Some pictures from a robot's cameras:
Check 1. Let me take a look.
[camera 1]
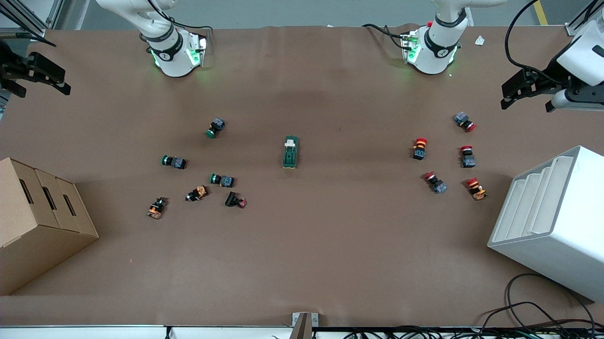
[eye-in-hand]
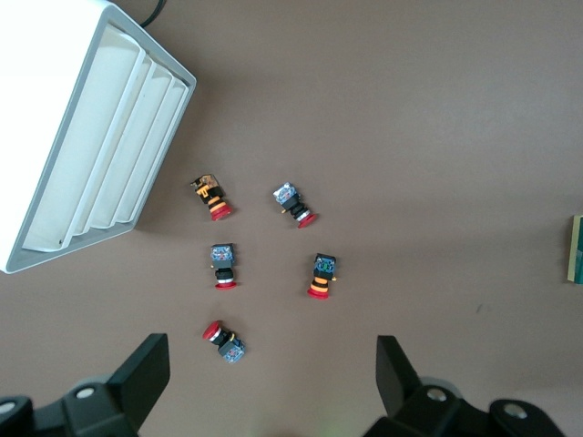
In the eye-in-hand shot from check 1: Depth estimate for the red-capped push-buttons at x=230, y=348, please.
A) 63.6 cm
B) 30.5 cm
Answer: A
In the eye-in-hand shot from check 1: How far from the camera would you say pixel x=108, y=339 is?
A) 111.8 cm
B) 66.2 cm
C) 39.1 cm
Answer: B
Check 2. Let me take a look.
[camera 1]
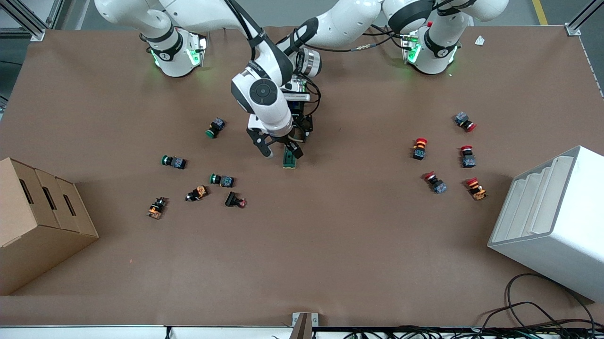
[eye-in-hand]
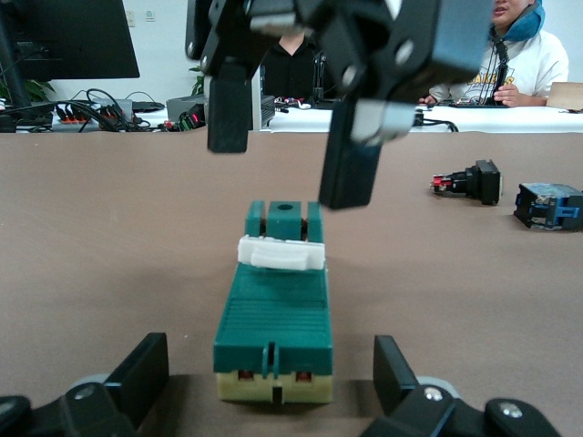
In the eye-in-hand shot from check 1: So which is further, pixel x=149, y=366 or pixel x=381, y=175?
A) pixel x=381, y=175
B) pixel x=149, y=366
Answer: A
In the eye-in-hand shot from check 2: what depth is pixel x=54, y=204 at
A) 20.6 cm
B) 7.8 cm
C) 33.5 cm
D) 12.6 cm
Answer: C
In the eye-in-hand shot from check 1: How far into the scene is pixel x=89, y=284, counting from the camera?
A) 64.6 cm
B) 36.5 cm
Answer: A
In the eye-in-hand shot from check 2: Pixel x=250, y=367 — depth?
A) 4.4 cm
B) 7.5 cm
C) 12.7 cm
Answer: C
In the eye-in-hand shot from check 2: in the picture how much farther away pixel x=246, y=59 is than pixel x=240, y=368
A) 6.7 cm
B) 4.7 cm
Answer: A
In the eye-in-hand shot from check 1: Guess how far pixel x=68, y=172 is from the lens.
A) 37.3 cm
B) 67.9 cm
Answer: A
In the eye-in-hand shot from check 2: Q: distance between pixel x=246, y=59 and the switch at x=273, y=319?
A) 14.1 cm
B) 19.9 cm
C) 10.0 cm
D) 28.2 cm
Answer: A
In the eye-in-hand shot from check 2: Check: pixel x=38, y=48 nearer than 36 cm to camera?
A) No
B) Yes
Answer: A
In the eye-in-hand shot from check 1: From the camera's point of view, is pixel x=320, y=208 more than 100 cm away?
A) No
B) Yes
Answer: A
